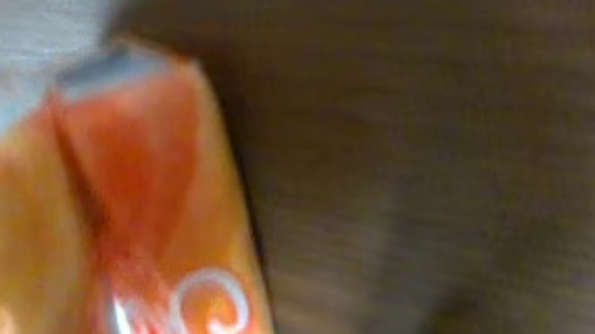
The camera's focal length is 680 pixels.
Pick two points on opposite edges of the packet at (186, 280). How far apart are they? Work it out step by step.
Actual size ≈ 2.0 cm
Edges: (114, 295), (257, 267)
Size in the image = √((257 − 114)² + (295 − 267)²) = 146 px
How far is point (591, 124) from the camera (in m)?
0.07
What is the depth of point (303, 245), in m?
0.10
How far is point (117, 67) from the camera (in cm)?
8.4
